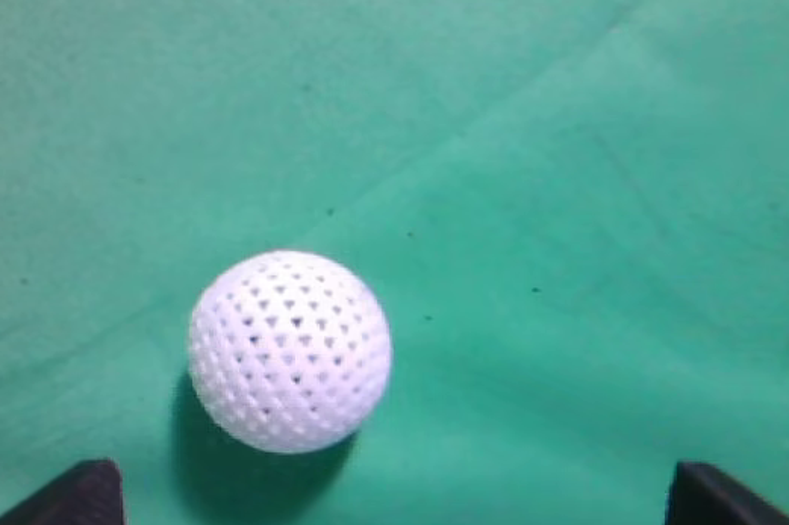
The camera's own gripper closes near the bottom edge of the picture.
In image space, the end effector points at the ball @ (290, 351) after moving up.
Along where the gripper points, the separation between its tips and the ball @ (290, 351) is 17 mm.
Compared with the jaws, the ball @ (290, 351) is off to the left.
